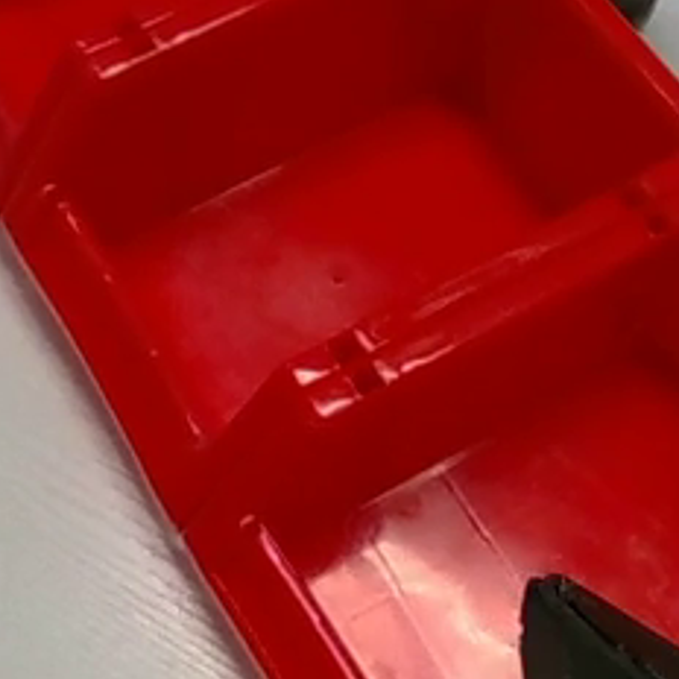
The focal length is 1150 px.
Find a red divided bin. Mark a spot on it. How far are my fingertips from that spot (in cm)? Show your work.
Where the fingertips would meet: pixel (210, 601), depth ≈ 14.9 cm
Red divided bin: pixel (443, 317), depth ≈ 29.3 cm
Ahead = object depth - fingertip depth = 29.3 - 14.9 = 14.4 cm
Right of the fingertips ≈ 5.3 cm
Down from the fingertips ≈ -5.7 cm
Total distance = √(ahead² + right² + down²) = √(14.4² + 5.3² + (-5.7)²) = 16.4 cm
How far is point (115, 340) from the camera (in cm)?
34.4
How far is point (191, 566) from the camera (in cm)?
35.1
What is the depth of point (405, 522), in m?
0.35
